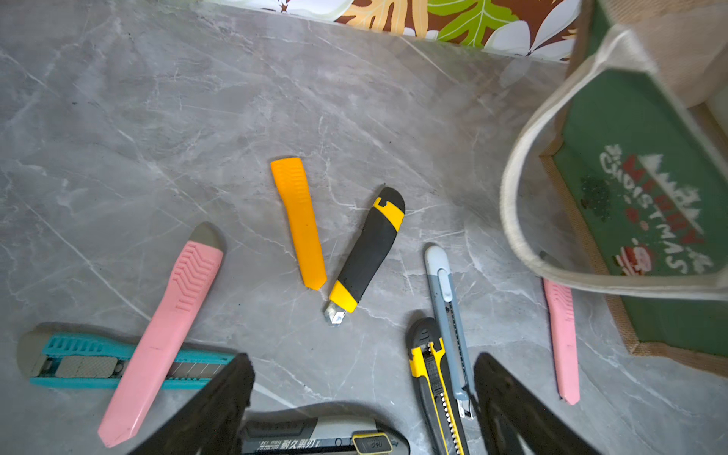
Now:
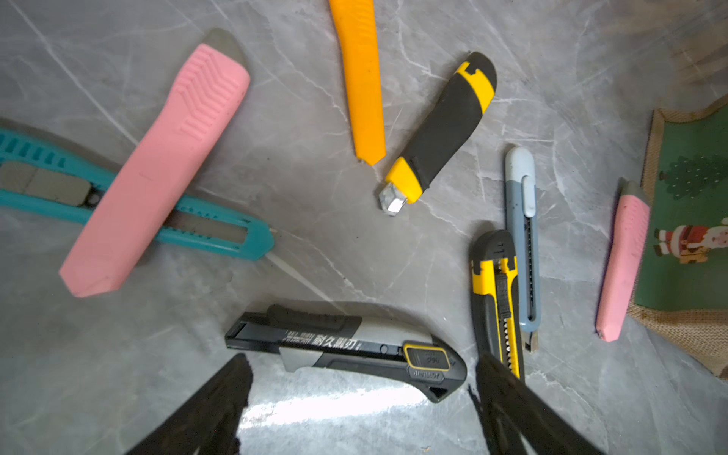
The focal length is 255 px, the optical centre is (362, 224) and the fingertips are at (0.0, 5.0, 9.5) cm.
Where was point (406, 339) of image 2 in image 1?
[354, 430]
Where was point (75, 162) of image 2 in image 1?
[108, 345]
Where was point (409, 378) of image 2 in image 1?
out of view
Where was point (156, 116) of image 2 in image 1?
[160, 298]
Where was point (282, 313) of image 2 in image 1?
[254, 428]
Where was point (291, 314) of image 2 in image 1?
[261, 428]
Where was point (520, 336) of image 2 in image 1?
[457, 406]
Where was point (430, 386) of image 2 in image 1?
out of view
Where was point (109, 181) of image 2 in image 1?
[130, 355]
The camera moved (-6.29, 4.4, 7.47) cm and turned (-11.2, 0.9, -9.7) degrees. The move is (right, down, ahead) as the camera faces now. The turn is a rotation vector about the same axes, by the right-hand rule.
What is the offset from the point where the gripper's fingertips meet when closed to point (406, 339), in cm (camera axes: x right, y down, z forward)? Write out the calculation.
In image 1: (354, 430)
Lens distortion: small
Without the rotation = (354, 430) rotated by (11.2, -0.9, 9.7) degrees = (325, 355)
Disparity in x = 325 - 406 = -81 px
Pixels from centre = 325 - 362 = -37 px
Depth = (focal length × move right - pixels from centre × move ahead) / disparity = (255 × (-6.29) - (-37) × 7.47) / (-81) = (-1603.95 - (-276.39)) / (-81) = -1327.56 / (-81) = 16.4 cm
Right of the camera ≈ 2.9 cm
Down from the camera ≈ 6.9 cm
Offset = (right, down, depth) - fingertips = (2.9, 6.9, 16.4) - (0.0, 5.0, 9.5) = (2.9, 1.9, 6.9) cm
Would closing now pinch that exact spot? no
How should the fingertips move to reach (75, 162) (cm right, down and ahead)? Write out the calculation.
In image 1: (108, 345)
Lens distortion: small, but non-square pixels can throw off triangulation
Depth ≈ 13.2 cm
Right of the camera ≈ -14.9 cm
Down from the camera ≈ -3.0 cm
Offset = (right, down, depth) - fingertips = (-14.9, -3.0, 13.2) - (0.0, 5.0, 9.5) = (-14.9, -8.0, 3.7) cm
Would closing now pinch that exact spot? no
